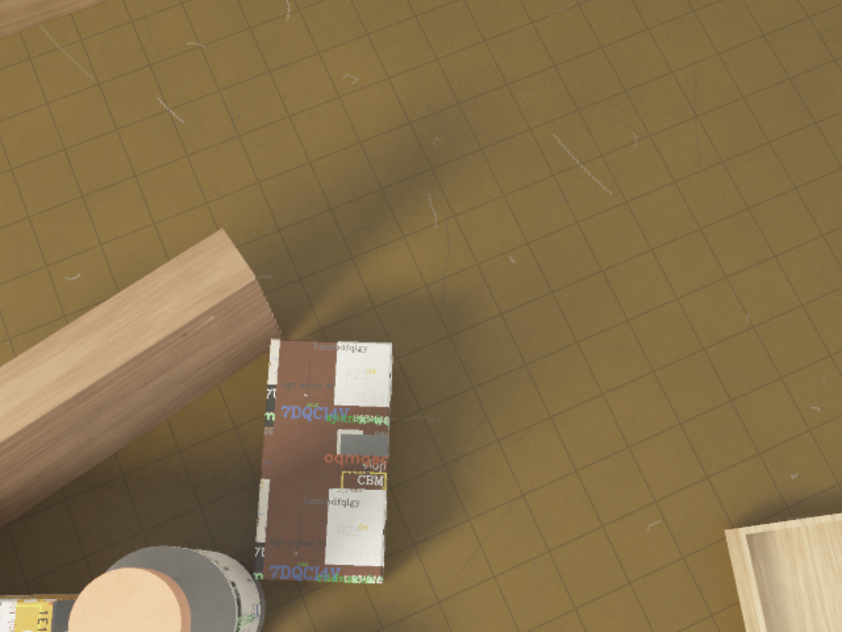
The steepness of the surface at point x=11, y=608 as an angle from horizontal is 2°.
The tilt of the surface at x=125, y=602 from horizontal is 0°.
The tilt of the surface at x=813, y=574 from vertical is 90°.
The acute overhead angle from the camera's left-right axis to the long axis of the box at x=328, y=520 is 88°.
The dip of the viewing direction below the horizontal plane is 75°.
